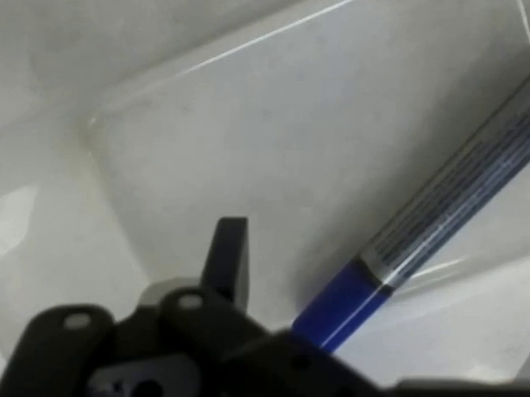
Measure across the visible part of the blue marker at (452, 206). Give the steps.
Real size ≈ 1.8 cm
Opposite edges: (427, 182), (468, 221)
Size in pixels = √((468 - 427)² + (221 - 182)²) = 57 px
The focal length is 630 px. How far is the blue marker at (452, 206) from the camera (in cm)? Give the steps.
Depth = focal length × real size / size in pixels = 630 × 1.8 / 57 = 19.9 cm
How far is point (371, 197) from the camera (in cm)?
21.7
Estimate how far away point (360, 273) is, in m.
0.218
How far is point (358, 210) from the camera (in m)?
0.219
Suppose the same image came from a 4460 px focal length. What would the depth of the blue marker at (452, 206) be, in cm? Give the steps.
Depth = focal length × real size / size in pixels = 4460 × 1.8 / 57 = 140.8 cm
